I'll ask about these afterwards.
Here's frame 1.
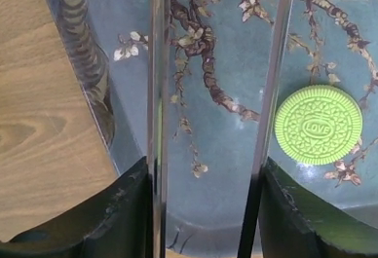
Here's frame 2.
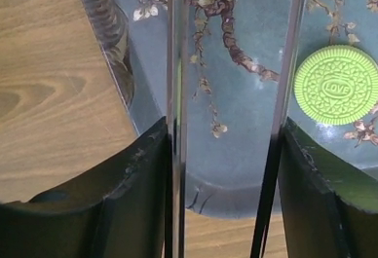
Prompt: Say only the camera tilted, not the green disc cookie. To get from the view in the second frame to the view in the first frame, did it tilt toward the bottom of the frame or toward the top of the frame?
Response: Toward the top of the frame

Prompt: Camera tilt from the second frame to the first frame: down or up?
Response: Up

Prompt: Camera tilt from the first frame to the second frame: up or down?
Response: Down

